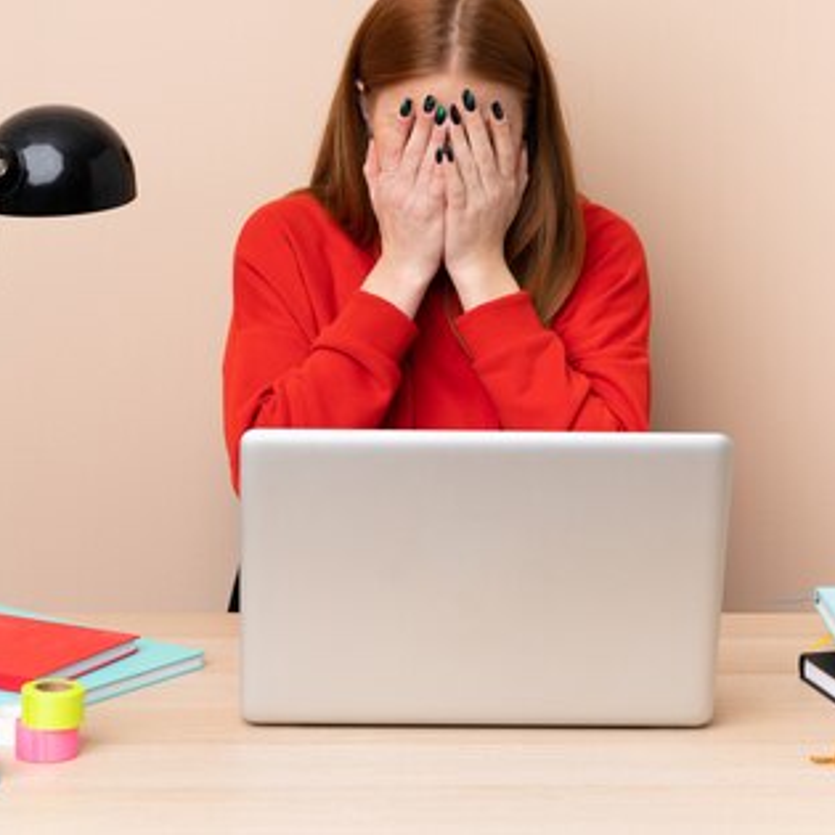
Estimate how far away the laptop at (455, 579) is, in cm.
132.0
